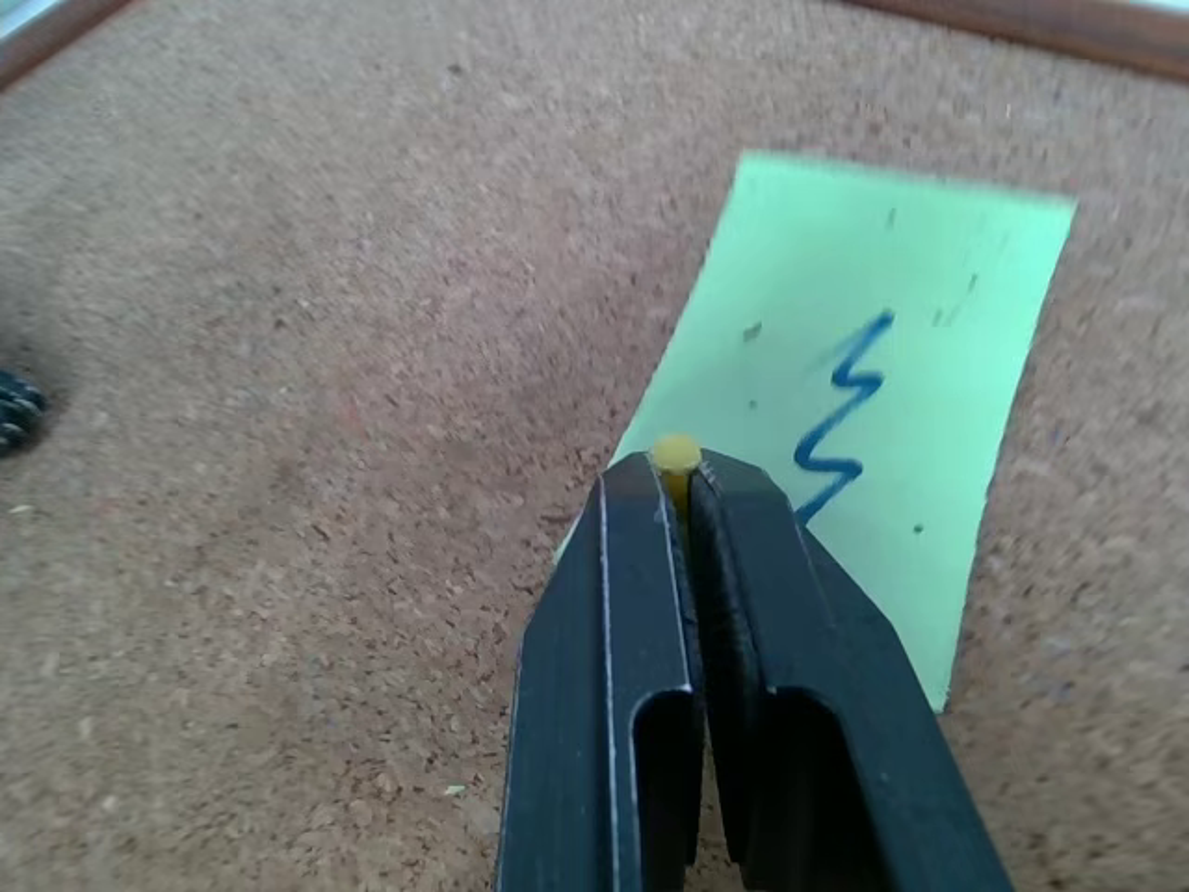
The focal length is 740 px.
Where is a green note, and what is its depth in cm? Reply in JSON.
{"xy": [848, 348], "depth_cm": 11.9}
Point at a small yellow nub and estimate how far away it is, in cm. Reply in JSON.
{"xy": [675, 454], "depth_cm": 9.6}
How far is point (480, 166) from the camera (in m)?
0.156
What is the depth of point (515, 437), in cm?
12.1
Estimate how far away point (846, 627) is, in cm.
6.4
